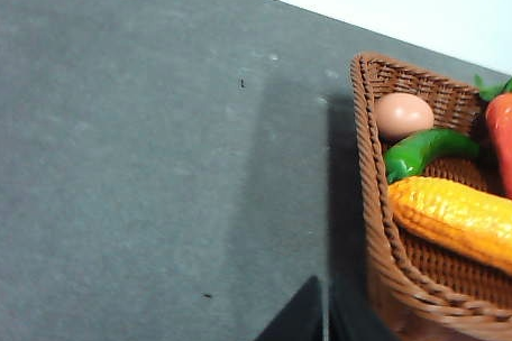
Seen from the wrist camera, should the robot steer its gripper right or left to retreat from the corn?
[A] left [B] right
=> [A] left
Relative to the gripper in the camera image, which side does the green pepper at 424,154 occupy, left or right?
[A] left [B] right
=> [B] right
